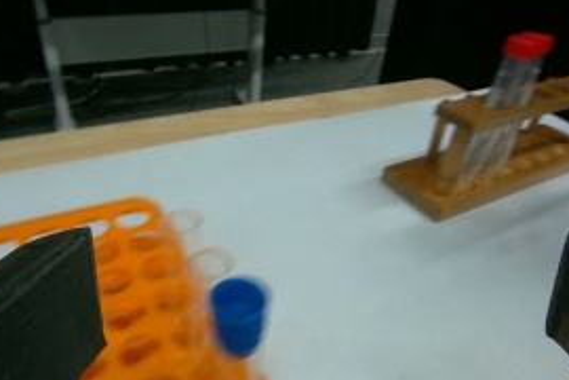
Question: With respect to the picture, does the wooden rack at <551, 153> head down or up to reach the blue cap at <239, 294>?
Answer: down

Question: Seen in the photo, is the blue cap at <239, 294> positioned left or right of the wooden rack at <551, 153>?
Answer: left

Question: Is the blue cap at <239, 294> too wide to fit in a gripper that opens to 3 cm? Yes or no?
Answer: no

Question: Does the wooden rack at <551, 153> have to move farther from or closer to the camera to get to the blue cap at <239, 294>?
Answer: closer

